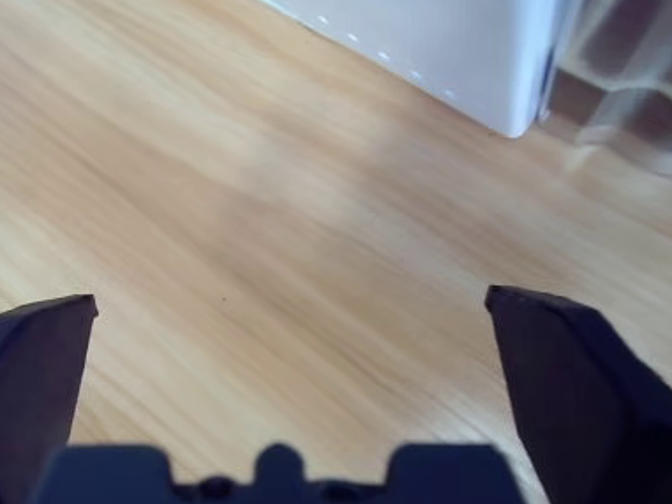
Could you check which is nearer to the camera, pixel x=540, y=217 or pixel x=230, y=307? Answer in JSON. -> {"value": "pixel x=540, y=217"}
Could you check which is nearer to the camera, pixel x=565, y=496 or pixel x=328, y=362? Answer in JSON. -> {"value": "pixel x=565, y=496"}
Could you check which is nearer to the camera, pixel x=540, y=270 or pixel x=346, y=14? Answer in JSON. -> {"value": "pixel x=346, y=14"}
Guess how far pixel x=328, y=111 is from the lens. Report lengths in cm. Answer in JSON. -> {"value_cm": 20.1}
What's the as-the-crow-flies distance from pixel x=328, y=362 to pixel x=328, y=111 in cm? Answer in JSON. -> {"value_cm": 9.3}
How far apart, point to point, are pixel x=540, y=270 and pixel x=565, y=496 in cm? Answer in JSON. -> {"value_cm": 10.2}
